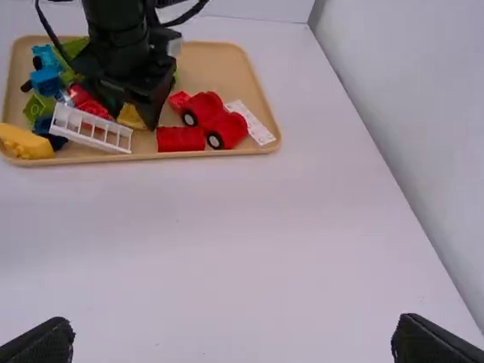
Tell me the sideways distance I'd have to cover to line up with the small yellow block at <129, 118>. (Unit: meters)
left 0.143 meters
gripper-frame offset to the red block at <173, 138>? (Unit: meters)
left 0.082 meters; down 0.038 meters; forward 0.382 meters
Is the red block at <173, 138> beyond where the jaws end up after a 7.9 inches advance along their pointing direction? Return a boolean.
true
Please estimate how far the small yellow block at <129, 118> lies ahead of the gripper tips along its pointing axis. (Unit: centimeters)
39.7 centimeters
